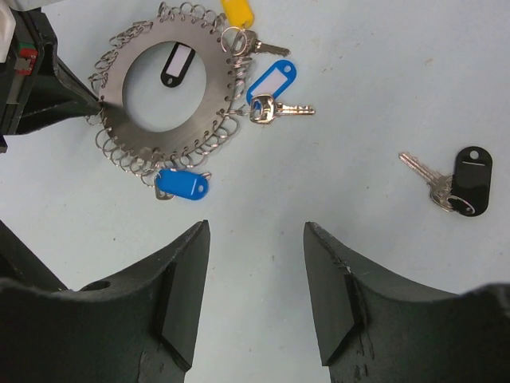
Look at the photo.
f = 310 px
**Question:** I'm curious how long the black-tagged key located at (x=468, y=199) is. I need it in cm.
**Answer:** 4.8 cm.

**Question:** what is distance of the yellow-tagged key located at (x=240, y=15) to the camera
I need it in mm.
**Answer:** 276 mm.

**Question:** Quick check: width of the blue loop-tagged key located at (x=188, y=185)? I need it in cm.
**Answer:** 2.2 cm.

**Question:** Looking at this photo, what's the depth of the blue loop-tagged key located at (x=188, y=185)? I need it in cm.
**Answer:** 26.0 cm.

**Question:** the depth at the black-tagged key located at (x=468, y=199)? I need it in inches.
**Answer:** 8.1 in.

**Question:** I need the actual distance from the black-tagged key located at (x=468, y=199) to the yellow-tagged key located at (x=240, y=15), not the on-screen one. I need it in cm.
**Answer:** 23.6 cm.

